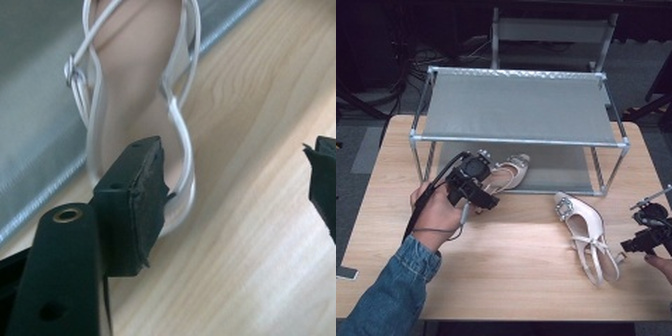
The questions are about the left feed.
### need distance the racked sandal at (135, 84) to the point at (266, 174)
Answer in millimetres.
That's roughly 115 millimetres.

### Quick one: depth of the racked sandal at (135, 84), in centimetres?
22.8 centimetres, roughly.

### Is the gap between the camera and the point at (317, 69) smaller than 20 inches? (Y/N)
Y.

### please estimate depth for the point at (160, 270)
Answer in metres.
I'd estimate 0.207 metres.

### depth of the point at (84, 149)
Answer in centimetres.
I'd say 22.4 centimetres.

